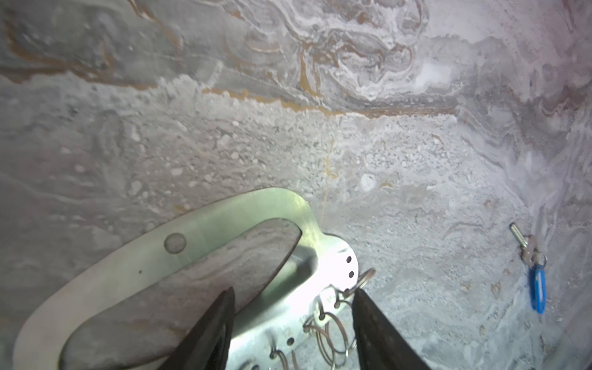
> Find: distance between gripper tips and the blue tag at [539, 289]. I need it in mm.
254
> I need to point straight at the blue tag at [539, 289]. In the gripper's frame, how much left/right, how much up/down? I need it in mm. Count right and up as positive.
(231, -83)
